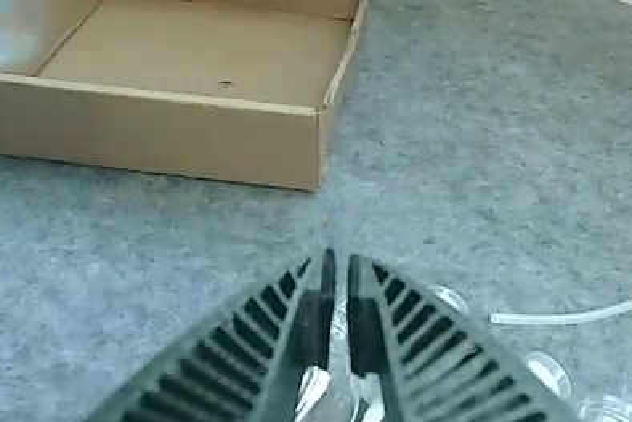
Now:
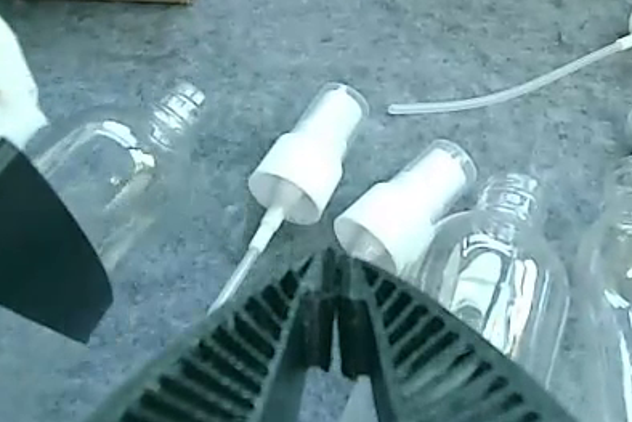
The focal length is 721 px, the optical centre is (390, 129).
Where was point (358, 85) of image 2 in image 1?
[458, 289]
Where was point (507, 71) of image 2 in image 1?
[598, 289]
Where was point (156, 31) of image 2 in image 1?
[276, 218]
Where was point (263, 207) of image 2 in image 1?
[366, 402]
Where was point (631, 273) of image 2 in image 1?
out of view
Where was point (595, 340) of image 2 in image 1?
out of view
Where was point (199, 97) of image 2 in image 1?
hidden
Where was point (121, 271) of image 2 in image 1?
out of view
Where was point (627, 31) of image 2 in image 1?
out of view
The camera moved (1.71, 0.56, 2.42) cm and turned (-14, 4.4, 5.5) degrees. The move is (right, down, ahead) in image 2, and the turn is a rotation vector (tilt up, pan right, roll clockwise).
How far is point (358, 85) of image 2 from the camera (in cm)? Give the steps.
Match in image 1: (458, 289)
Lens distortion: small
Corrected for the turn = (458, 289) rotated by (14, -4.4, -5.5) degrees = (408, 106)
Parallax in x = 408 - 358 = 50 px
Pixels from centre = 408 - 390 = 18 px
Depth = (focal length · move right - pixels from centre · move ahead) / parallax = (721 · 1.71 - 18 · 2.42) / 50 = (1232.91 - 43.56) / 50 = 1189.35 / 50 = 23.8 cm
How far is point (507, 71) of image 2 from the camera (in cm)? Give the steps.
Match in image 1: (598, 289)
Lens distortion: small
Corrected for the turn = (598, 289) rotated by (14, -4.4, -5.5) degrees = (541, 92)
Parallax in x = 541 - 507 = 34 px
Pixels from centre = 541 - 390 = 151 px
Depth = (focal length · move right - pixels from centre · move ahead) / parallax = (721 · 1.71 - 151 · 2.42) / 34 = (1232.91 - 365.42) / 34 = 867.49 / 34 = 25.5 cm
